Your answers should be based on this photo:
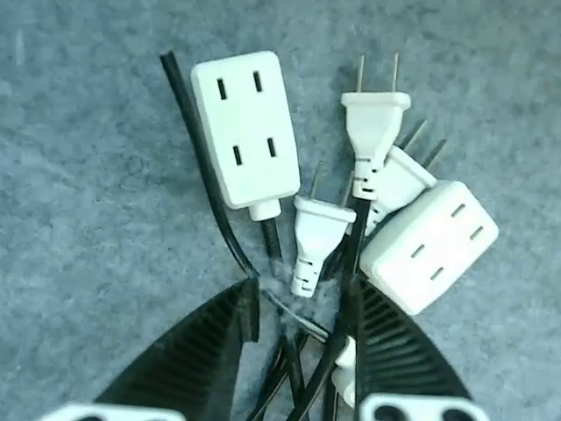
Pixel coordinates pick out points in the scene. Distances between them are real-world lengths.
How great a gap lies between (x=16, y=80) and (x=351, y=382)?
16.4cm

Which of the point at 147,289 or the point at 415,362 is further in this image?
the point at 147,289

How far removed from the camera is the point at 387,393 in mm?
80

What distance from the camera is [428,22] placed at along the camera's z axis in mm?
157

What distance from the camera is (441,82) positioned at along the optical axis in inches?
6.34

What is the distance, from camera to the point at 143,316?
0.156 metres

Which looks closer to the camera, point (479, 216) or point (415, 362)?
point (415, 362)

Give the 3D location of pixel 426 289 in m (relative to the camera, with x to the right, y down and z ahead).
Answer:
(0.052, 0.030, 0.151)

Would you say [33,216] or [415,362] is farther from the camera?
[33,216]

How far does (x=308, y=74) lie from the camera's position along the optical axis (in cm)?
15.2

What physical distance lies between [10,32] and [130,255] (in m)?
0.087

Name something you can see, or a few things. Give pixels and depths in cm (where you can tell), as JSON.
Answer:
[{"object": "flat outlet socket", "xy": [245, 128], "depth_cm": 13.1}, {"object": "cube outlet socket", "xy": [429, 246], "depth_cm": 14.9}, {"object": "small plug", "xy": [311, 232], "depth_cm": 15.1}, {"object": "crossed cords", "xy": [288, 369]}]

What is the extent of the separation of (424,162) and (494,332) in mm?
87

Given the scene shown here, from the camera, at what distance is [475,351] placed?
0.602 ft

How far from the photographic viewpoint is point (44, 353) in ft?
0.499

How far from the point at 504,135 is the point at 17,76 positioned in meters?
0.189

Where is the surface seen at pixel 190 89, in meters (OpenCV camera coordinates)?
(-0.037, -0.045, 0.146)

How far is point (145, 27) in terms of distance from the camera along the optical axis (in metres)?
0.141
